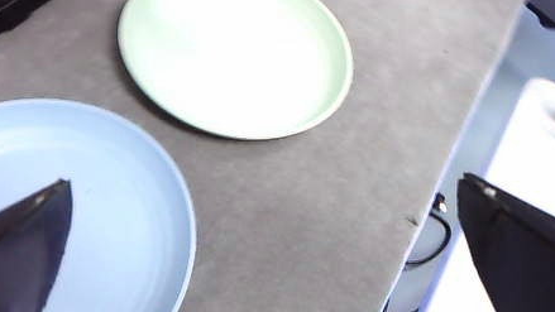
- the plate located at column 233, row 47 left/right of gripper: Left
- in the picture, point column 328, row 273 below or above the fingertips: Below
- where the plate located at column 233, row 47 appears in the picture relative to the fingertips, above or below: Above
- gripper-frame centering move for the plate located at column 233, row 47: 3.0 cm left; 8.0 cm down
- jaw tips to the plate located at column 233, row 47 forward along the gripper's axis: 37.6 cm
